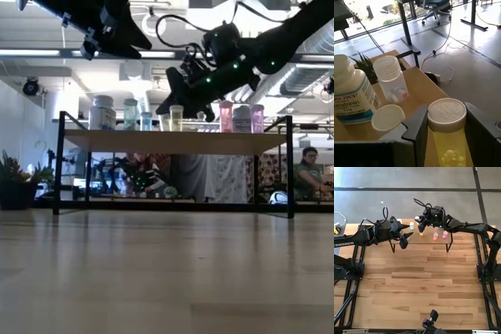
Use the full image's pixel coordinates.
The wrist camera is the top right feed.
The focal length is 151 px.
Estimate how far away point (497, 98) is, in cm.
149.3
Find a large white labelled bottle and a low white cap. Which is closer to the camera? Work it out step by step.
Large white labelled bottle: pixel (344, 90), depth: about 15.8 cm
Low white cap: pixel (387, 117), depth: about 11.9 cm
Comparison: 11.9 < 15.8
Answer: low white cap
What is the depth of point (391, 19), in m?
3.414
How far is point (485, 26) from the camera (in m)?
2.751
